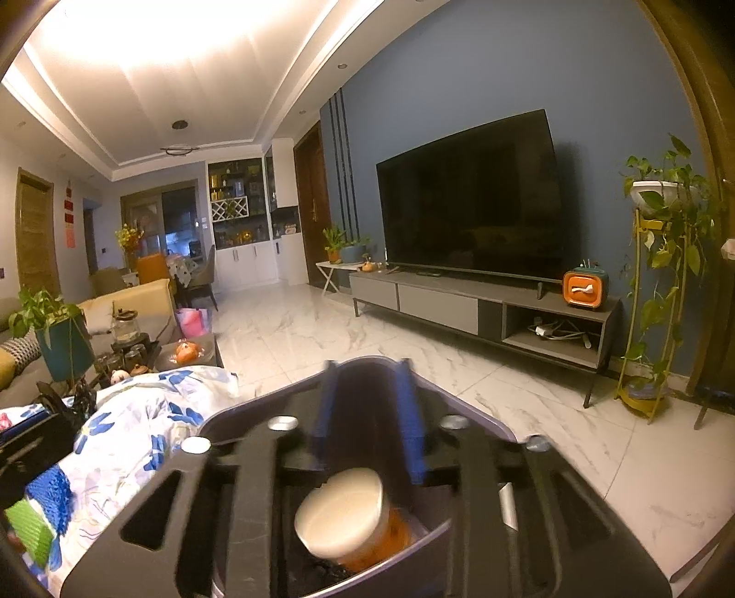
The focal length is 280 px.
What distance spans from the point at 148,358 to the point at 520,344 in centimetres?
153.1

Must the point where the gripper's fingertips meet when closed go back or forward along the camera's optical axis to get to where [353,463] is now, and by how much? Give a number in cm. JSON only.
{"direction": "forward", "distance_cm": 18.9}

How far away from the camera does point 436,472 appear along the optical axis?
65mm

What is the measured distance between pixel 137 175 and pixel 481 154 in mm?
5113

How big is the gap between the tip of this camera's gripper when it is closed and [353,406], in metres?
0.217

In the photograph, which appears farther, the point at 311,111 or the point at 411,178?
the point at 311,111

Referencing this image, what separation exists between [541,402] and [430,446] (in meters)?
1.239

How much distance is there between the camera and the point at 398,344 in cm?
182.4

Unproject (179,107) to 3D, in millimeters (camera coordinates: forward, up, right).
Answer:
(2272, 2358, -2272)

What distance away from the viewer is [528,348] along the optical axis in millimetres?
1082

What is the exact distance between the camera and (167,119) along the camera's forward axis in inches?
95.18

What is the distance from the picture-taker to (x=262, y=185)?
4.547 metres

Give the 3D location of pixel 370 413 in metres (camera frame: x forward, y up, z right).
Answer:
(0.331, -0.137, 0.004)

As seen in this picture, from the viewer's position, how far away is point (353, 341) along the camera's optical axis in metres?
1.986

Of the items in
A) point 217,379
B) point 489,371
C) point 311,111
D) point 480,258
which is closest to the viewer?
point 217,379

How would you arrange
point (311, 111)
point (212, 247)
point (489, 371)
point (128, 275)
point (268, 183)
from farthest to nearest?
1. point (268, 183)
2. point (212, 247)
3. point (311, 111)
4. point (128, 275)
5. point (489, 371)

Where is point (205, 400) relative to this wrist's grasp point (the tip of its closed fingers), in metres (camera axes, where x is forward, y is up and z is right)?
(0.215, -0.106, -0.232)

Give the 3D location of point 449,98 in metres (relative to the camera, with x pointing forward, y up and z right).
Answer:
(1.483, 1.357, 0.557)

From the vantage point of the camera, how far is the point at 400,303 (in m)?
1.878

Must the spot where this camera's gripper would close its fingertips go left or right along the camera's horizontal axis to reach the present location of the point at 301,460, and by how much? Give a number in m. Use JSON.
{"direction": "left", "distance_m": 0.019}

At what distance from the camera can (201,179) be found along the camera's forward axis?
4.028m

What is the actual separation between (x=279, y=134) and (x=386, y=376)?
452.2 centimetres

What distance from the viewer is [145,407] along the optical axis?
26.6 cm

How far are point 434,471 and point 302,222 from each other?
464.2 centimetres

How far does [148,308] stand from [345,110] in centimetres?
272.1

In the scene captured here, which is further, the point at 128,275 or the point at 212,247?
the point at 212,247

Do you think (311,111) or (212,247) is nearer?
(311,111)
